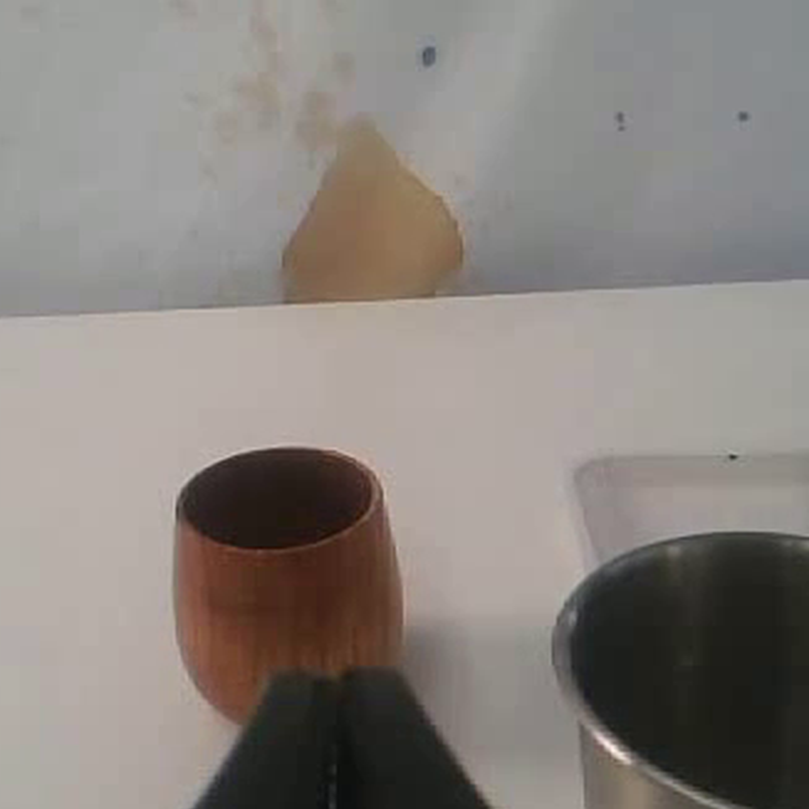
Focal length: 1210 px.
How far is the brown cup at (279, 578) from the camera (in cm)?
37.6
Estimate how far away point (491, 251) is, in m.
0.730
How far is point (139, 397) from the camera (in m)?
0.622
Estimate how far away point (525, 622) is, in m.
0.449
